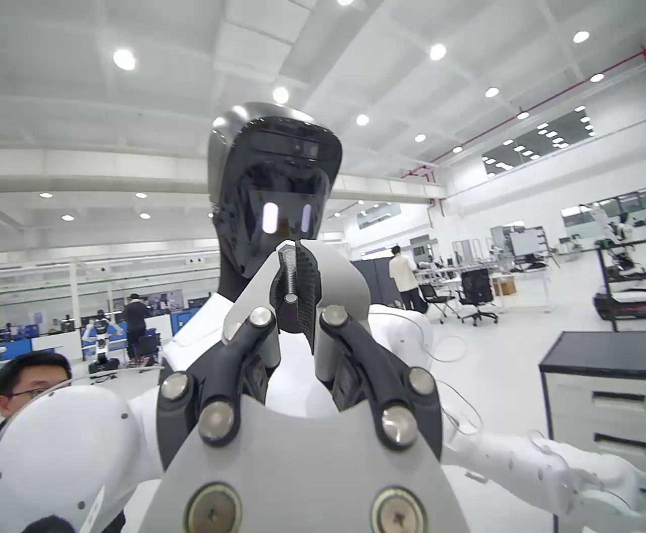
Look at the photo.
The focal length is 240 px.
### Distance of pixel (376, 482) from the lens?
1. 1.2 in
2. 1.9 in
2

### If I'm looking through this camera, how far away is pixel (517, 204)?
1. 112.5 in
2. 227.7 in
2

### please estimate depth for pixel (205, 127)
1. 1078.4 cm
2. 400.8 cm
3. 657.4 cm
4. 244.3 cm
2

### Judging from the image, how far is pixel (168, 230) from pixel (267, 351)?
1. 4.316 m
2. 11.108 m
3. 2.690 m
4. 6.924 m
4

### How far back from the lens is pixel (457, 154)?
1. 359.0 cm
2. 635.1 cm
2

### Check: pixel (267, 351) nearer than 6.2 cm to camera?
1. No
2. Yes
1

